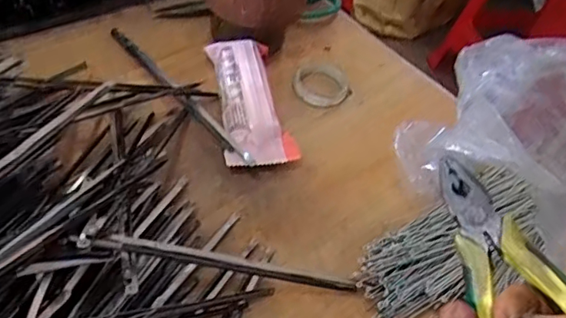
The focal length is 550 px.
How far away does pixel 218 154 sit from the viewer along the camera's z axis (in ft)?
1.304

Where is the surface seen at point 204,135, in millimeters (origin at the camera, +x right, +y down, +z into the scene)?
(-57, -17, 408)

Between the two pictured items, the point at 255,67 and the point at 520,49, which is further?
the point at 255,67

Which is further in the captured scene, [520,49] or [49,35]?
[49,35]

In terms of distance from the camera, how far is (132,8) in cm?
50.6

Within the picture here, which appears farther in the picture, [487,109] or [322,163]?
[322,163]

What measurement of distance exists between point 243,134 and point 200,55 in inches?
4.42

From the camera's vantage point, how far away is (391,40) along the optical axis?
1772 mm

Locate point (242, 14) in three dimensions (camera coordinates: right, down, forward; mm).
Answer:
(-32, -115, 441)

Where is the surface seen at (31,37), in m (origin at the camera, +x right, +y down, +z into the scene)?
(-0.203, -0.098, 0.448)

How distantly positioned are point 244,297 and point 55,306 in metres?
0.102

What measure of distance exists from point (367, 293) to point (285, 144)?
0.123 metres

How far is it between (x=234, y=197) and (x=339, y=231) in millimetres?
75

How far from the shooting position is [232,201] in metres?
0.374

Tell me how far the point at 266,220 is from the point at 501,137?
161 millimetres

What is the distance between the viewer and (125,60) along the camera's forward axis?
1.486ft

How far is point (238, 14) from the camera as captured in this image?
44.3cm

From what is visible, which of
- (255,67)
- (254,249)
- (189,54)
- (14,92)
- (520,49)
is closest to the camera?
(14,92)

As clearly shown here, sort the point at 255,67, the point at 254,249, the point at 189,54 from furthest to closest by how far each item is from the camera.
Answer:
the point at 189,54
the point at 255,67
the point at 254,249

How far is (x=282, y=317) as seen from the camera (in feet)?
1.069

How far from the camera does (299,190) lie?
39.7cm

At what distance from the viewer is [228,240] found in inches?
13.96

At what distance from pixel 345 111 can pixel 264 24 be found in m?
0.099
